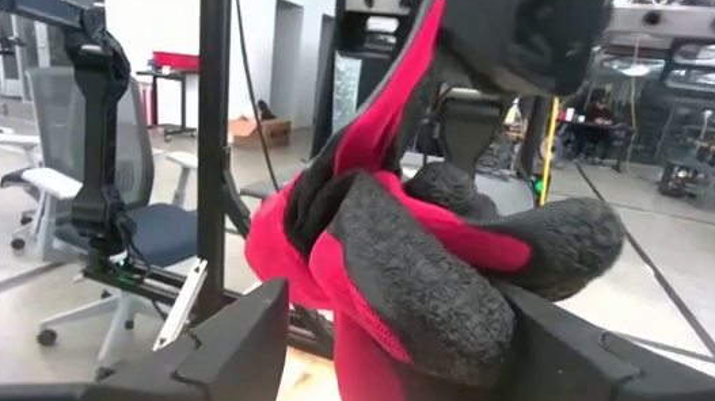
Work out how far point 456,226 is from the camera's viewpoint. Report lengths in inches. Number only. 4.2
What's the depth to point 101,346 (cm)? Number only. 185.1
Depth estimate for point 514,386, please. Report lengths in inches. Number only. 3.4
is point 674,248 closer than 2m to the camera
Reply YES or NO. NO.
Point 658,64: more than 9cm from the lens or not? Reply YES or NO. YES.
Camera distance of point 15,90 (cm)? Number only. 489.9
